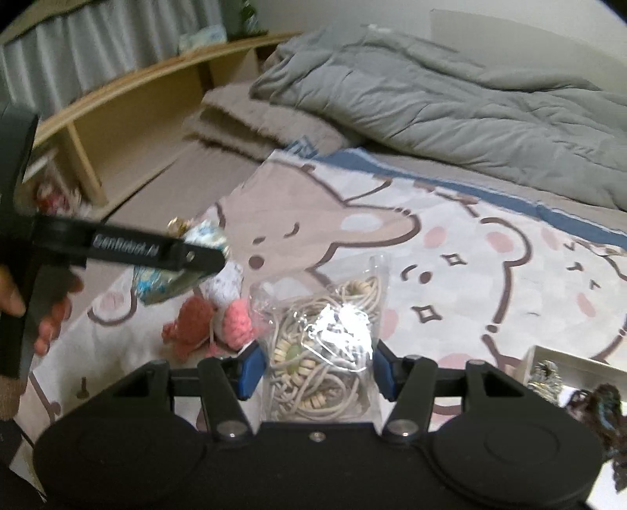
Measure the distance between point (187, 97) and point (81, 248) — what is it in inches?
44.00

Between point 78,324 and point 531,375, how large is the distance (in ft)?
1.90

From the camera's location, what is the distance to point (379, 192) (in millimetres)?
491

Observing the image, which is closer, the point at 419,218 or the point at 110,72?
the point at 419,218

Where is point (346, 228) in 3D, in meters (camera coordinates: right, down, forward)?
(0.040, -0.067, 0.443)

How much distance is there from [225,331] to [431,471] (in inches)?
11.15

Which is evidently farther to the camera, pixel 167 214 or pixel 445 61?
pixel 445 61

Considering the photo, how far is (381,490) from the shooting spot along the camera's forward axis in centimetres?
3.9

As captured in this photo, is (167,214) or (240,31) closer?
(167,214)

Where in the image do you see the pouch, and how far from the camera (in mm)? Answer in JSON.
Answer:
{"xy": [165, 281], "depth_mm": 181}

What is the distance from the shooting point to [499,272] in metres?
0.34

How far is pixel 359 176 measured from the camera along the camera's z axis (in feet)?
1.71

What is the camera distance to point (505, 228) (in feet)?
1.28

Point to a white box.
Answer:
[564, 363]

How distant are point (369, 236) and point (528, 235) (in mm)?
263

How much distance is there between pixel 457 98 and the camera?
58.3cm

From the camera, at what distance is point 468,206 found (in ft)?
1.41

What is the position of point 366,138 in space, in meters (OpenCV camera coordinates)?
(0.118, -0.348, 0.694)

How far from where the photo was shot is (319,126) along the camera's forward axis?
64.0 cm
